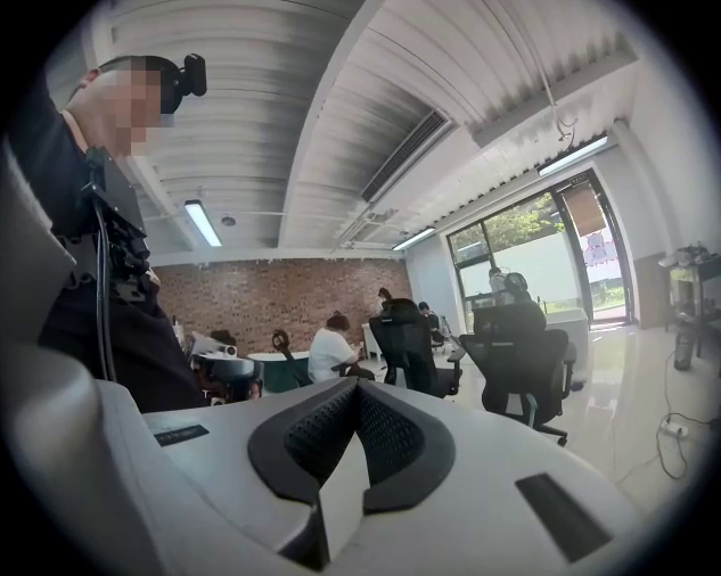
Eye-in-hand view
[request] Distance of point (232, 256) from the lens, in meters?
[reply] Somewhere near 3.80 m.
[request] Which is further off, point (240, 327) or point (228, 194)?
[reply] The farther one is point (240, 327).
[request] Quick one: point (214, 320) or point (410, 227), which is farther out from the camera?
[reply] Point (410, 227) lies farther out.
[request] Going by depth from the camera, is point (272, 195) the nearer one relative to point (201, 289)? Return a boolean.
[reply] True
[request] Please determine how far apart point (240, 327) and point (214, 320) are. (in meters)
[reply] They're about 0.67 m apart.
